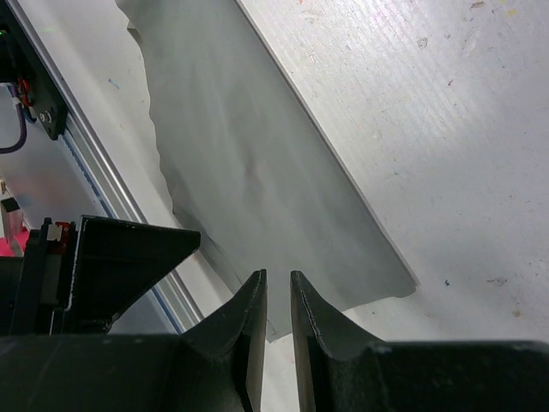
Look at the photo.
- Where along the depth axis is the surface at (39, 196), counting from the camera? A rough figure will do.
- 0.57 m.
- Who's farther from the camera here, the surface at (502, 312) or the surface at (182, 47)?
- The surface at (182, 47).
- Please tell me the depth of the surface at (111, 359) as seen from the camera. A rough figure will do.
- 0.03 m.
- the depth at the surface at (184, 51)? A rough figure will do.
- 0.21 m.
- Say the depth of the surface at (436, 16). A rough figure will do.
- 0.12 m.
